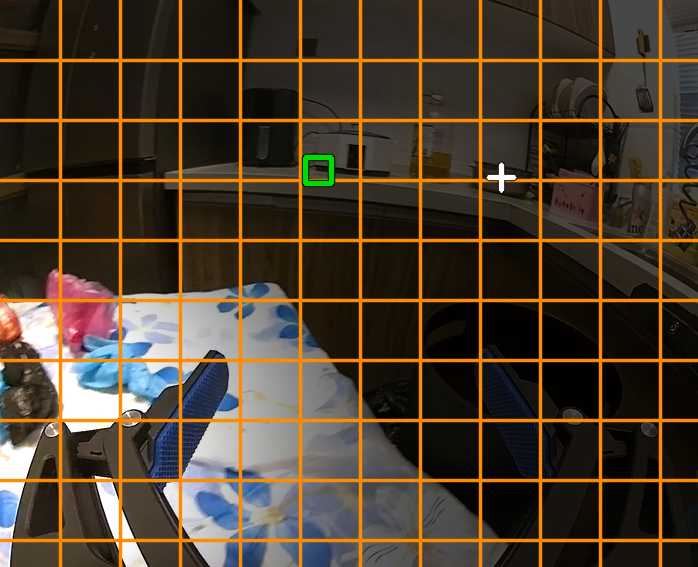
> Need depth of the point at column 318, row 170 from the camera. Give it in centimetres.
105.6
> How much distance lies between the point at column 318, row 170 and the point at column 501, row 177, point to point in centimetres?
67.8
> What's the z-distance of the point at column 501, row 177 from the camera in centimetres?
104.3
